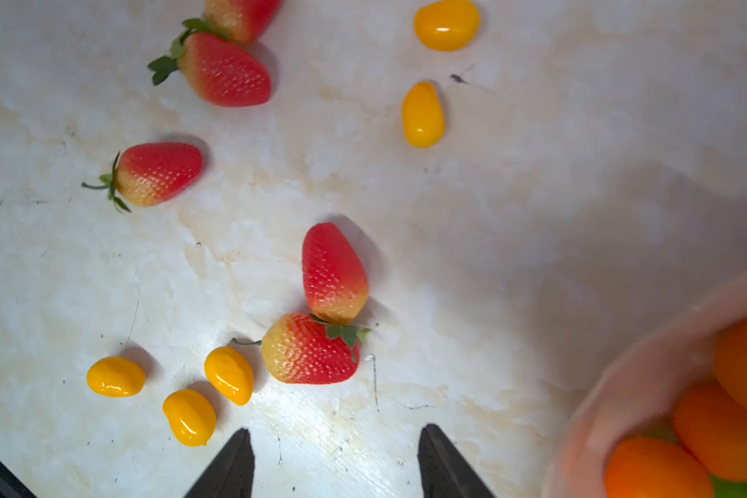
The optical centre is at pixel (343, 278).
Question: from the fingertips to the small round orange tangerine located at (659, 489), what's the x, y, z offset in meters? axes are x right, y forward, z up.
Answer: (0.152, 0.053, -0.046)

